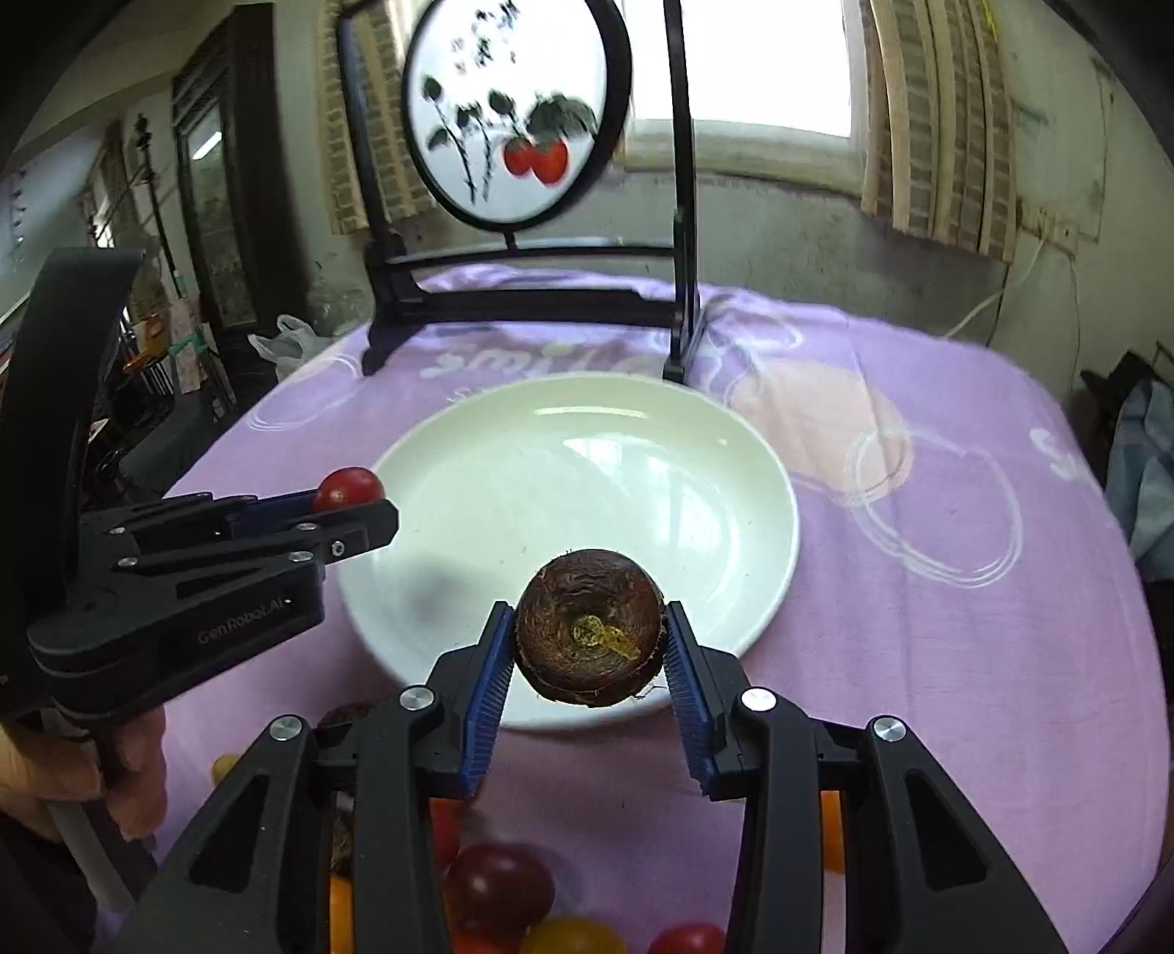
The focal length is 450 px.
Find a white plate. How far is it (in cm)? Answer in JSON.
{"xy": [519, 475], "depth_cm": 29.5}
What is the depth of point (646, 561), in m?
0.24
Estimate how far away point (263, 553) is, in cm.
9.9
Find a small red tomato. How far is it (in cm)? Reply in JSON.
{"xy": [352, 485], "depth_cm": 16.1}
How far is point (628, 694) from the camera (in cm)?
10.5
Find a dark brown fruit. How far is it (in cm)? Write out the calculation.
Location: (588, 630)
Edges: (587, 705), (593, 549)
Apparent size = √((593 - 587)² + (705 - 549)²) = 156 px
Physical size ≈ 4.0 cm
Depth = focal length · physical size / apparent size = 450 · 4.0 / 156 = 11.5 cm
